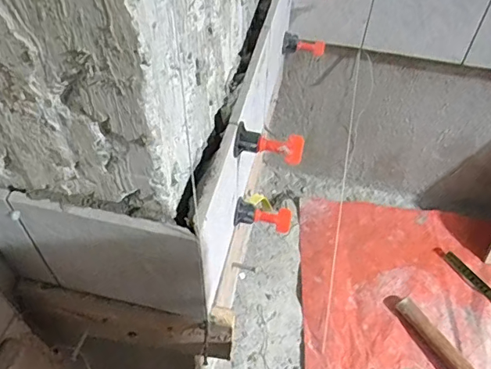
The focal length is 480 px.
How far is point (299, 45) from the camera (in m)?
0.674
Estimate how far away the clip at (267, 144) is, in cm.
41.9
